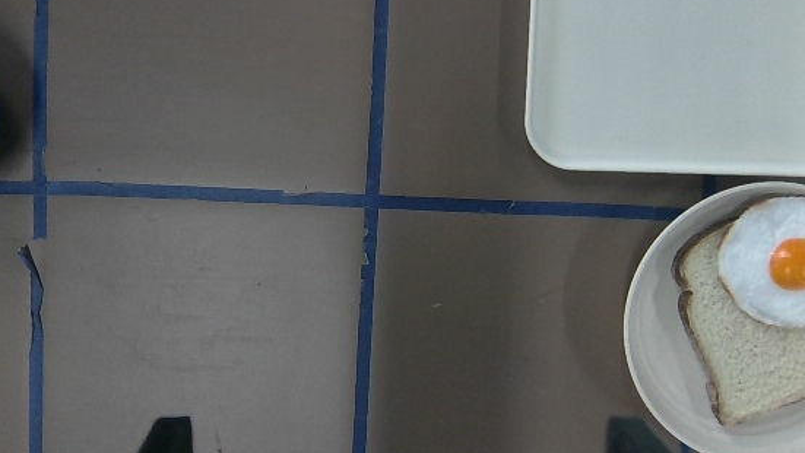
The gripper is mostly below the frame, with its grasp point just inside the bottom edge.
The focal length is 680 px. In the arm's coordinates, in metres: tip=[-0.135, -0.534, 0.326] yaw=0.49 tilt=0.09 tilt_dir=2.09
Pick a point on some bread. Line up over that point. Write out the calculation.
Bread: at (754, 360)
Going straight down, the gripper lands at: (364, 258)
Gap right in the image ≈ 0.271 m
Gap up in the image ≈ -0.074 m
Image right, in the arm's axes = (cos(yaw), sin(yaw)) = (cos(0.49), sin(0.49)) = (0.882, 0.471)
Image up, in the arm's axes = (-sin(yaw), cos(yaw)) = (-0.471, 0.882)
Move = gap right × image right + gap up × image up = 0.271 × (0.882, 0.471) + (-0.074) × (-0.471, 0.882) = (0.274, 0.062) m
Goal = tip + move = (-0.135, -0.534) + (0.274, 0.062) = (0.139, -0.472) m
Distance to move = √(0.274² + 0.062²) = 0.281 m
Already lined up (within 0.02 m)? 0.281 ≥ 0.02, so no
